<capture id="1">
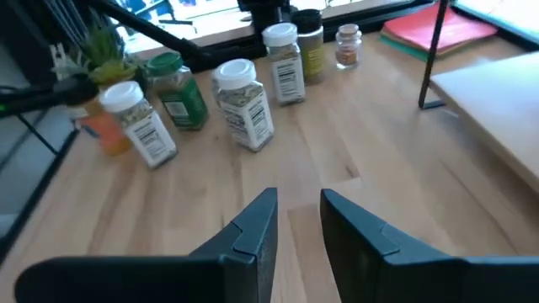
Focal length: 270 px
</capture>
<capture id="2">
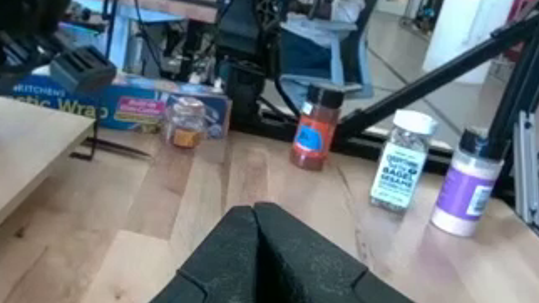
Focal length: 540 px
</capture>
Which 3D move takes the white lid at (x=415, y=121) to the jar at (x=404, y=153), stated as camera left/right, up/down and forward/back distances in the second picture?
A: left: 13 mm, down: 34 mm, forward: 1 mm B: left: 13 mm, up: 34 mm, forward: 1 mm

A

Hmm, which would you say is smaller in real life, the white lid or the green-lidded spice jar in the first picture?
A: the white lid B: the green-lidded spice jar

A

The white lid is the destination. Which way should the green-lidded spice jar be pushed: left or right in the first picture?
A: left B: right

B

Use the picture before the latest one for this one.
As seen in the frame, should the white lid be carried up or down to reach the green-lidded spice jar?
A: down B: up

A

